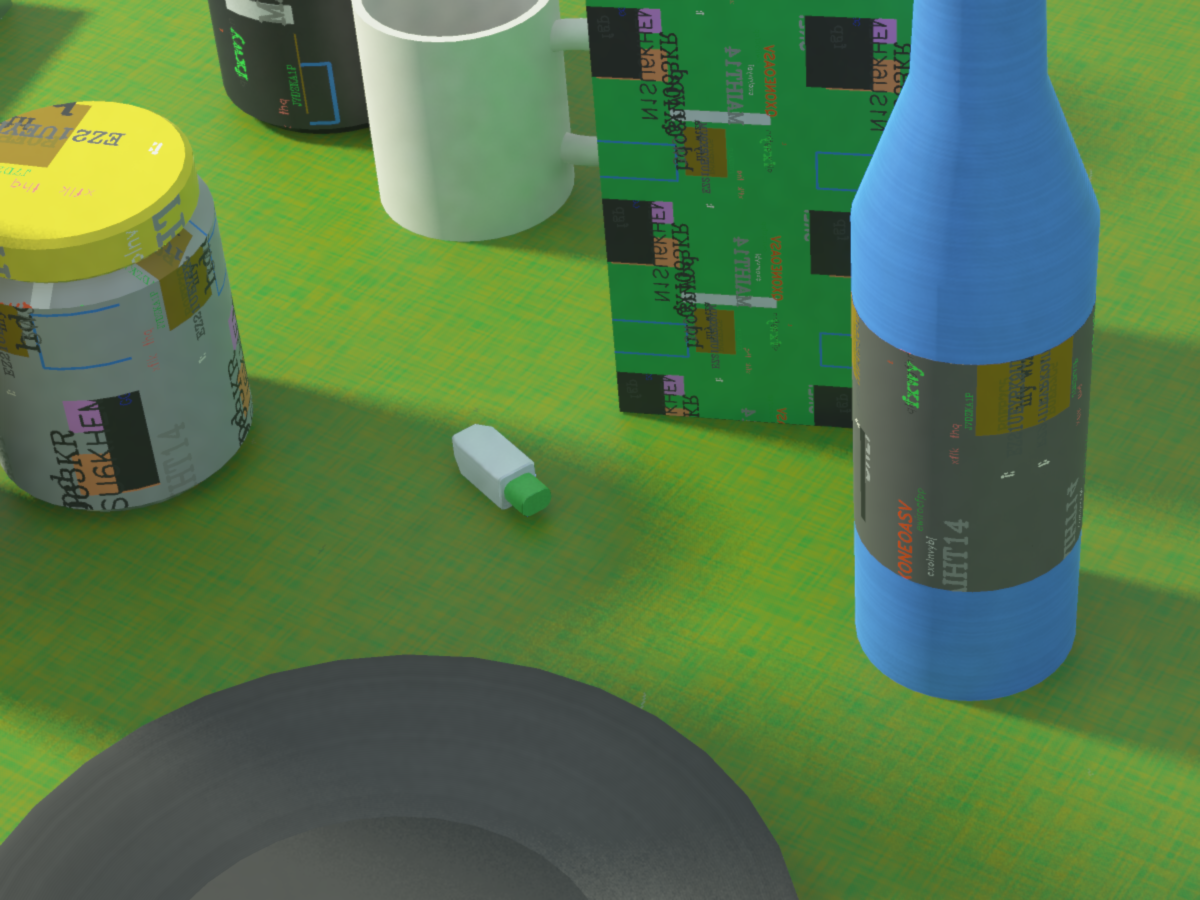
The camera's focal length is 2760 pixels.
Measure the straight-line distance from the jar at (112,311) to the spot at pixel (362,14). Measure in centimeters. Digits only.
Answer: 16
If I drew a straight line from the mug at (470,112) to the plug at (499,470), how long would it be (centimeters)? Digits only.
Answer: 14
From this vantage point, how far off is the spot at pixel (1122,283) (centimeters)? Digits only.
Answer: 87
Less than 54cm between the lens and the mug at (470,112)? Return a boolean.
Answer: False
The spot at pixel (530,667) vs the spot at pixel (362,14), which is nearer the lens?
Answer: spot at pixel (530,667)
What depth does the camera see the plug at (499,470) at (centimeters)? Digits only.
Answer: 80
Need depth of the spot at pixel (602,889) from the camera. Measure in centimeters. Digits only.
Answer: 69
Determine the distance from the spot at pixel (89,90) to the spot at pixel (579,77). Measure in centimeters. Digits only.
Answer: 18
